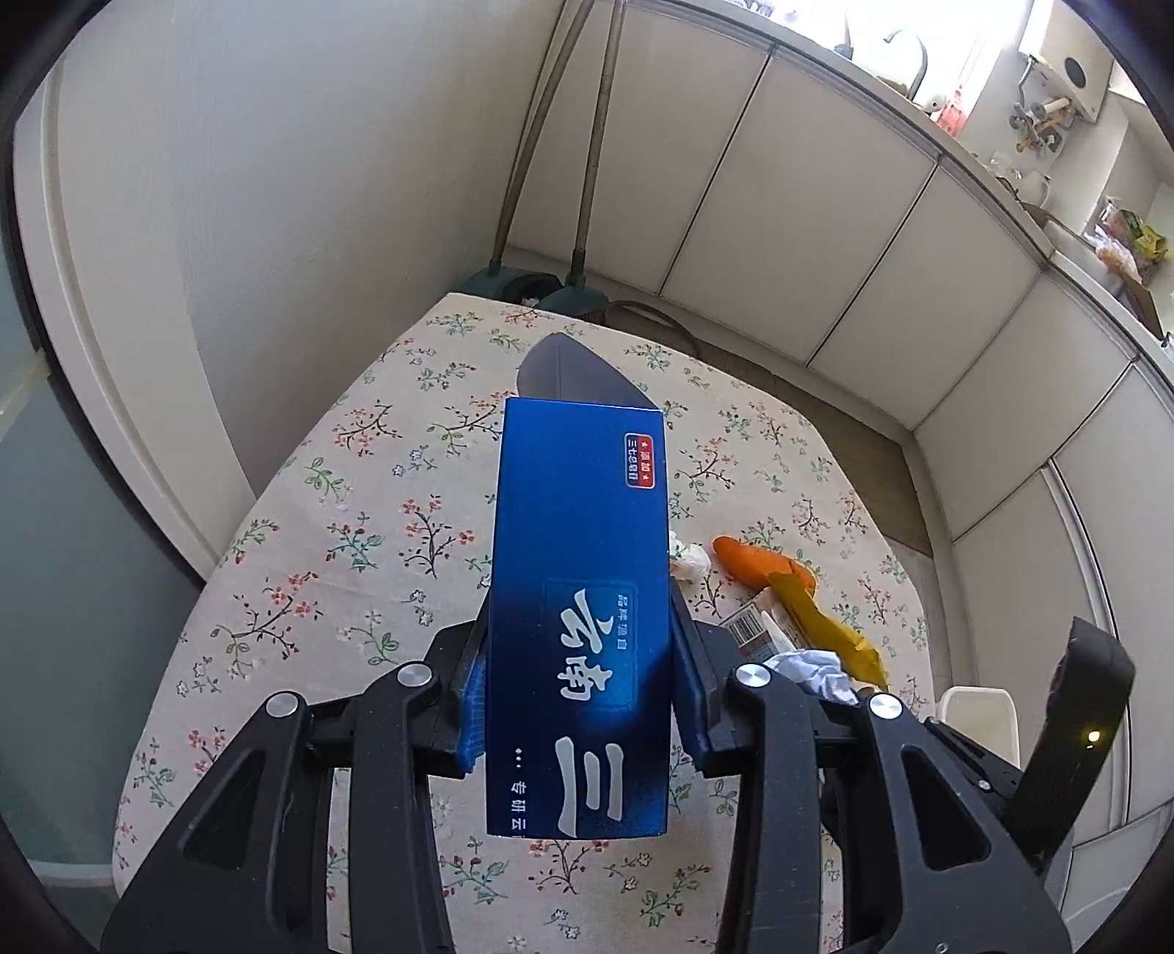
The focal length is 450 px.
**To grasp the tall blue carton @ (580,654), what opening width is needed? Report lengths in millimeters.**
38mm.

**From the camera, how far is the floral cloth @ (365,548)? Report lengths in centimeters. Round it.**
26cm.

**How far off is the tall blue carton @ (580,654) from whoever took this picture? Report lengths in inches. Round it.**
4in.

